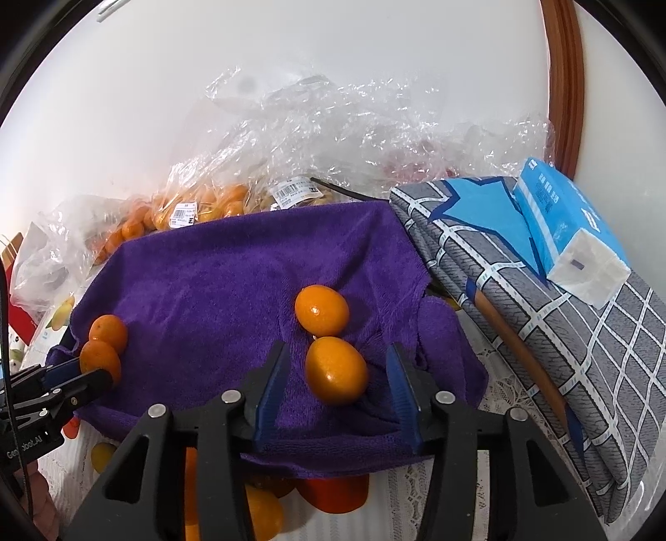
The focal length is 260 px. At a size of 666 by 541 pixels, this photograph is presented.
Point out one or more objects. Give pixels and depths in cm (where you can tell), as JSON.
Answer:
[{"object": "tissue pack", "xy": [570, 232]}, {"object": "small oval kumquat", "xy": [336, 370], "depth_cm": 11.8}, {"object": "folded grey-blue cloth", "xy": [520, 299], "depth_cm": 12.1}, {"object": "towel", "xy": [232, 291], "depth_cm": 20.4}]

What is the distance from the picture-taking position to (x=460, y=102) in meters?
0.296

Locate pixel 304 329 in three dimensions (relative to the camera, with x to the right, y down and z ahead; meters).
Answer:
(-0.022, 0.030, 0.165)

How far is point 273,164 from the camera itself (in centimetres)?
30.1

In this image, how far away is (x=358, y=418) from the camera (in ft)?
0.396

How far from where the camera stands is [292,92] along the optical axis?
28.2cm

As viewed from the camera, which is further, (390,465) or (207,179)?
(207,179)

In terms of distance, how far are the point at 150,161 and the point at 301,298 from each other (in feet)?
1.340

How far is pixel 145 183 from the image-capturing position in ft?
1.117

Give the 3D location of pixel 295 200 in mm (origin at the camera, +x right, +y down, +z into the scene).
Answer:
(-46, -91, 269)

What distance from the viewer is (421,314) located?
14.2cm

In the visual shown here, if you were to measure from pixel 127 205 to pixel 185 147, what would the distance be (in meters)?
0.135

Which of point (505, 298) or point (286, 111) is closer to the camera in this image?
point (505, 298)

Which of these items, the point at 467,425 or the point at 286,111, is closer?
the point at 467,425

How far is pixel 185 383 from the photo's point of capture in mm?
143

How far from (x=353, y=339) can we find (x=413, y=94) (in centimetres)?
35.8

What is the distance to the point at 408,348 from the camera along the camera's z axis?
0.139 meters

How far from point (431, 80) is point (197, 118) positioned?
1.186 feet
